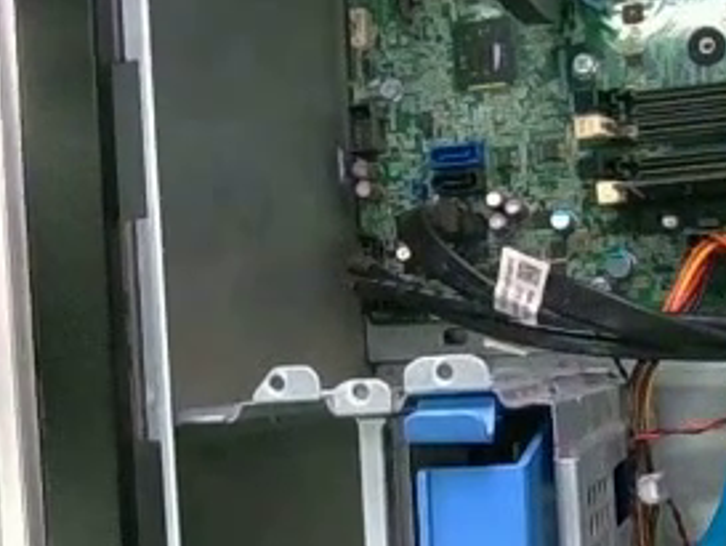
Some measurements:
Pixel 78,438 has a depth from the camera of 217 millimetres.
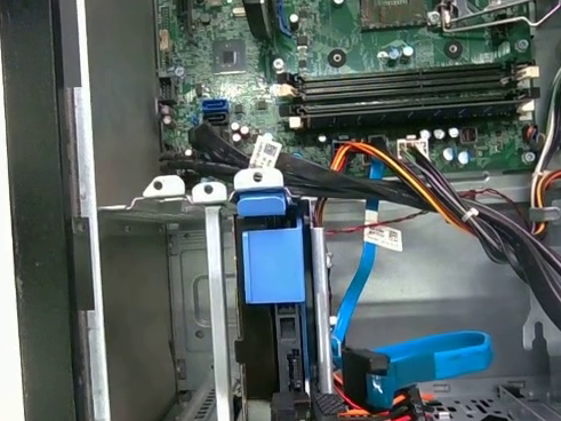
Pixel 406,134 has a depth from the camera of 296 millimetres.
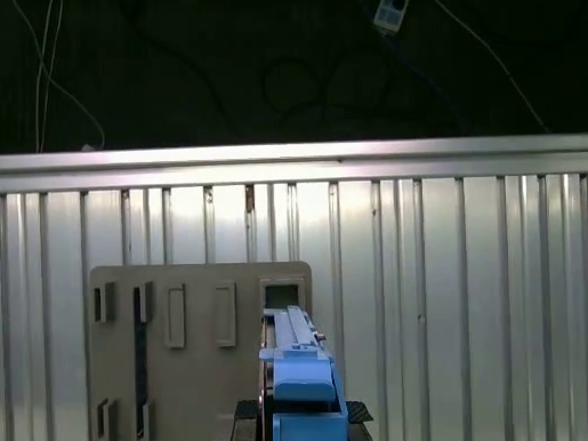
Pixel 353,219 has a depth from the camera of 434 millimetres.
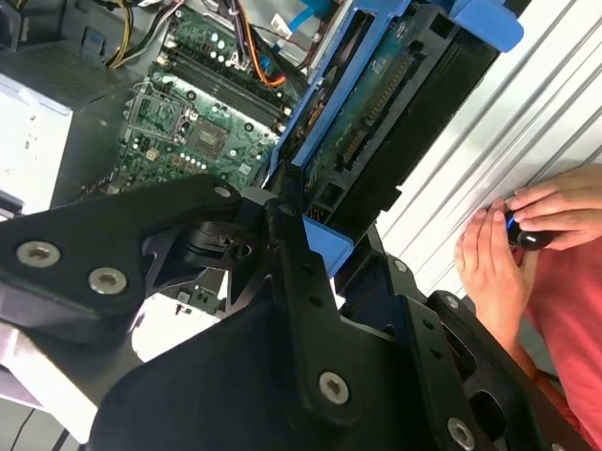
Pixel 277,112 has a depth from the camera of 440 millimetres.
